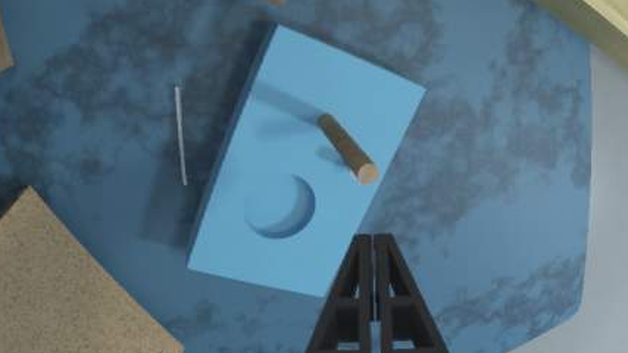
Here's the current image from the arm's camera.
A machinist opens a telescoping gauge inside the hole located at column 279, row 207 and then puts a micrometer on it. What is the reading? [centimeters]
around 4 cm
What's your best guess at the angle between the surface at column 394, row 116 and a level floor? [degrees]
around 0°
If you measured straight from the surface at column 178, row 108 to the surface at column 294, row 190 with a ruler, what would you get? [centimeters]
around 7 cm
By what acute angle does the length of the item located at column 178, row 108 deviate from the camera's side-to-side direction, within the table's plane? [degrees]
around 89°
